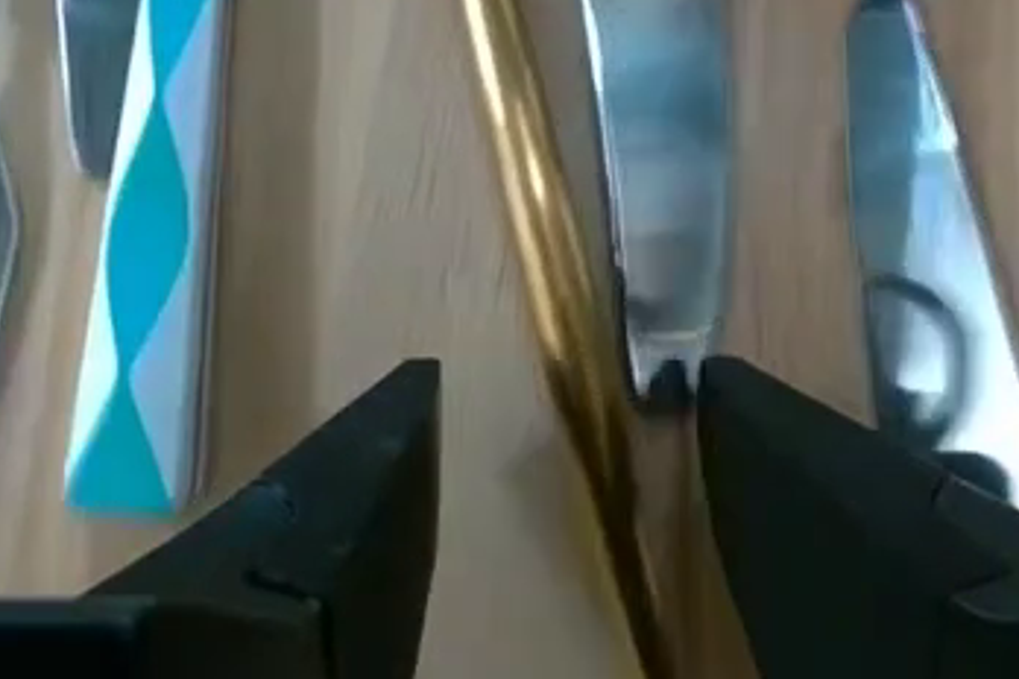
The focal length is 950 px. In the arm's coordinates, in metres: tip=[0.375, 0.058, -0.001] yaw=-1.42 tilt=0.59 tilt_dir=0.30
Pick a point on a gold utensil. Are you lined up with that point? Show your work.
Gold utensil: at (575, 317)
Going straight down, the gripper lands at: (580, 407)
Gap right in the image ≈ 0.000 m
Gap up in the image ≈ 0.011 m
Image right, in the arm's axes = (cos(yaw), sin(yaw)) = (cos(-1.42), sin(-1.42)) = (0.150, -0.989)
Image up, in the arm's axes = (-sin(yaw), cos(yaw)) = (0.989, 0.150)
Move = gap right * image right + gap up * image up = 0.000 * (0.150, -0.989) + 0.011 * (0.989, 0.150) = (0.011, 0.002) m
Goal = tip + move = (0.375, 0.058) + (0.011, 0.002) = (0.386, 0.060) m
Distance to move = sqrt(0.011^2 + 0.002^2) = 0.011 m
Lined up (within 0.02 m)? 0.011 < 0.02, so yes
